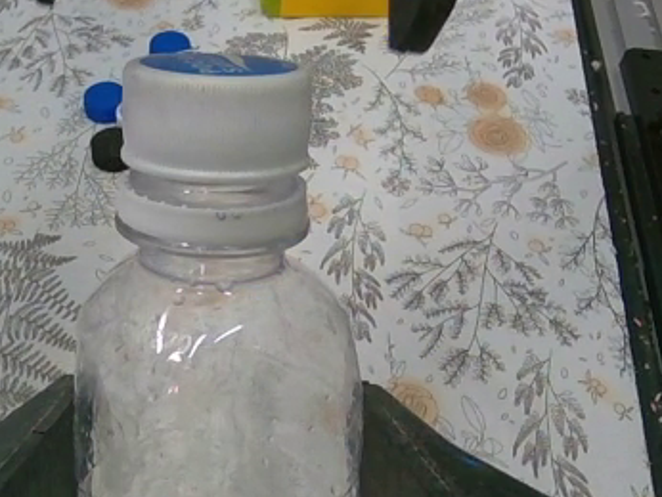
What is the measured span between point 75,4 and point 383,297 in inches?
13.91

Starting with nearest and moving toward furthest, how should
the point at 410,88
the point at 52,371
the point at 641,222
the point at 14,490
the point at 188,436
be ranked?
the point at 14,490 < the point at 188,436 < the point at 52,371 < the point at 641,222 < the point at 410,88

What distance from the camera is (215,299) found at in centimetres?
11.7

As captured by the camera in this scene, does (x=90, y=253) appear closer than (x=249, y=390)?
No

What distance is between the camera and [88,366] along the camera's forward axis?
12.2 cm

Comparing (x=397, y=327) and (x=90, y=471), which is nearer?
(x=90, y=471)

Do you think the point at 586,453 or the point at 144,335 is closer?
the point at 144,335

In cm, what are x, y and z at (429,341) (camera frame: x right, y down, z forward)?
(5.1, 5.0, 40.4)

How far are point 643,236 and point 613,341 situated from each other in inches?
3.48

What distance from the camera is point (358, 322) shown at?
40.7cm

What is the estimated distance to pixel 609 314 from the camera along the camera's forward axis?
430 mm

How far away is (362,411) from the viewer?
13.4 centimetres

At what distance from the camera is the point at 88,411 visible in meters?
0.121

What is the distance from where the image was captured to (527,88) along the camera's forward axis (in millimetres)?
557

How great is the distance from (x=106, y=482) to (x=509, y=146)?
438 mm

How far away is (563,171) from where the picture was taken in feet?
1.654

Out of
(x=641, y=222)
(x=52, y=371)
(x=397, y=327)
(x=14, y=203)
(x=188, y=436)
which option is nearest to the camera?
(x=188, y=436)

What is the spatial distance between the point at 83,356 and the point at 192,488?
0.098 ft

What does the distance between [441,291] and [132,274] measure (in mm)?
321

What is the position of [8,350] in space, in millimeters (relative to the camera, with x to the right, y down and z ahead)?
(-167, 53, 370)

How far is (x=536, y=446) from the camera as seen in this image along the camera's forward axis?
0.371 metres

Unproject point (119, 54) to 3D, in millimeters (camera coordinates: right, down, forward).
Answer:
(-154, -141, 542)

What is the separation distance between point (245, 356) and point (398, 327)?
0.296 meters
